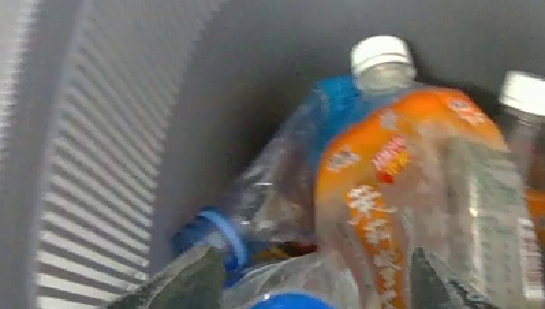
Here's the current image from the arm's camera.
What is the direct line distance between the point at 249,64 and the point at 127,237 in m?
Answer:
0.115 metres
Give me the direct distance from the point at 60,272 to the point at 527,298. Report lengths in m.
Answer:
0.173 metres
Please tell me the depth of the point at 127,237 as seen from the camera. Report lengths in m.
Answer:
0.218 metres
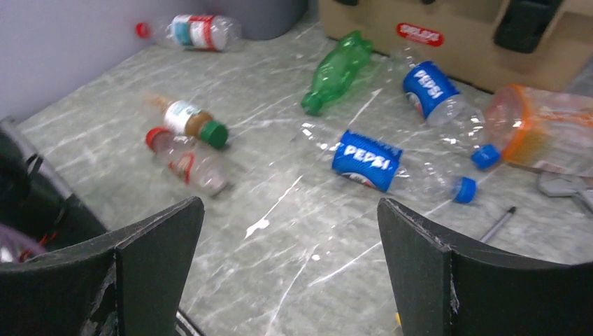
What is the direct line distance between the point at 552,58 and the point at 81,84 in m?
Answer:
0.803 metres
Give me the direct distance from the point at 506,92 to the point at 126,66. Report lengths in m.
Answer:
0.685 metres
Please tell me the depth of the point at 145,22 as seen from the camera. Report lengths in m.
Answer:
0.649 metres
